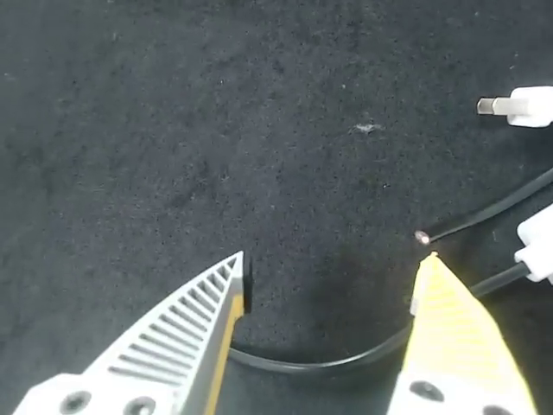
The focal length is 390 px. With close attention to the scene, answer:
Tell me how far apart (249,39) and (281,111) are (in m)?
0.042

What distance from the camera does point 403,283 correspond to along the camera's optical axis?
154mm

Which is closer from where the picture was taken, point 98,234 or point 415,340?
point 415,340

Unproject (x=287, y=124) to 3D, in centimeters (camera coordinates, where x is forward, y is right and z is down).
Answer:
(17.6, 0.9, -3.5)

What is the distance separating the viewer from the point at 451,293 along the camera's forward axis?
104mm

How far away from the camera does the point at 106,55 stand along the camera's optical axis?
0.198 meters

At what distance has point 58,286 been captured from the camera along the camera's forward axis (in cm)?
17.3

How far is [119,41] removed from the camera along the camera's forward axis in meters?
0.199

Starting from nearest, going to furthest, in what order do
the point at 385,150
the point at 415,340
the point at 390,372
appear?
the point at 415,340, the point at 390,372, the point at 385,150

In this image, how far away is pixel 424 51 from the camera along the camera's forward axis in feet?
0.576

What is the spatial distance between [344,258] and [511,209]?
6.8 centimetres

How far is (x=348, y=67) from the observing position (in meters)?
0.179

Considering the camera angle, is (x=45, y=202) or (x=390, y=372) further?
(x=45, y=202)

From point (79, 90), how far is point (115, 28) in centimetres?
3.7

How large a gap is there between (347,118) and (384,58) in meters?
0.033

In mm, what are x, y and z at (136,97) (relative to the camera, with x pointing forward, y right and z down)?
(190, -63, -51)

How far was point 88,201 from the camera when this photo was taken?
18.0cm

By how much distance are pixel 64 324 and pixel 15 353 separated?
0.025 meters

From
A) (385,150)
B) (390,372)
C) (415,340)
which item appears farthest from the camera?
(385,150)

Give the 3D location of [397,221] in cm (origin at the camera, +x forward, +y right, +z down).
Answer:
(15.9, 5.3, 0.8)

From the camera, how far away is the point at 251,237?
0.166m

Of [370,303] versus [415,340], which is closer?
[415,340]

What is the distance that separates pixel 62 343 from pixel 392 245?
14.3 cm
